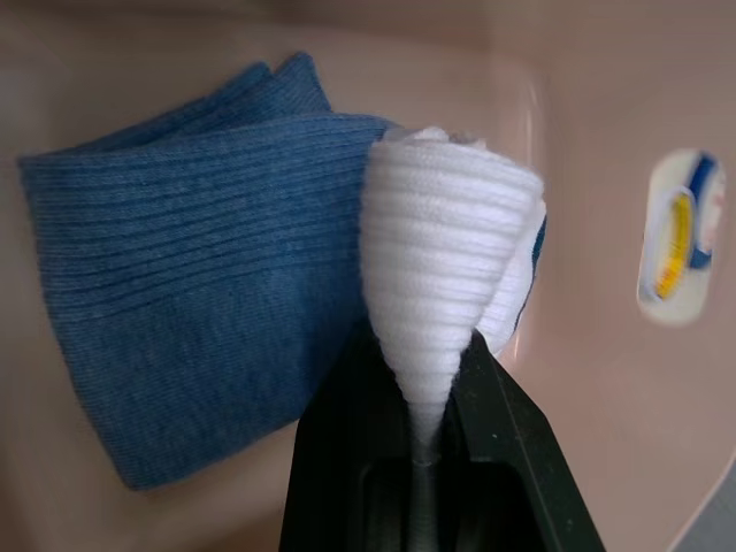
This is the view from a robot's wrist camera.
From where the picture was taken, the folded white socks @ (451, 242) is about 61mm away.
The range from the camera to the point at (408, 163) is 61mm.
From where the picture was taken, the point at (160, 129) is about 106mm away.
